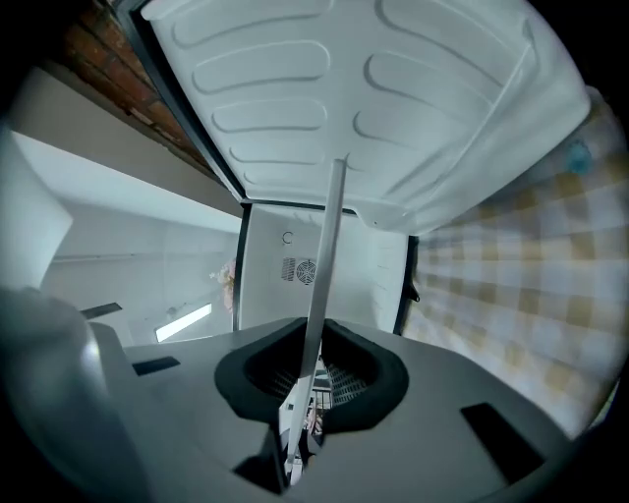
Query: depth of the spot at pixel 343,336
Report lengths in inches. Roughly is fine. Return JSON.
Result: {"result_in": 3}
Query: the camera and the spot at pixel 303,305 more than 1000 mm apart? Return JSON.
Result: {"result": false}
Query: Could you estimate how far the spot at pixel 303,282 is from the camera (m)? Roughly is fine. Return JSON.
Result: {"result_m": 0.58}
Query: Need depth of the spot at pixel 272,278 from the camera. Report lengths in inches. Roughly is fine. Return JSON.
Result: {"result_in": 22}
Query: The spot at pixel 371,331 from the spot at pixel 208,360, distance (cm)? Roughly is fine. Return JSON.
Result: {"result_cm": 9}
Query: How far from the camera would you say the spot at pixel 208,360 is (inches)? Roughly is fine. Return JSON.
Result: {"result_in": 2}
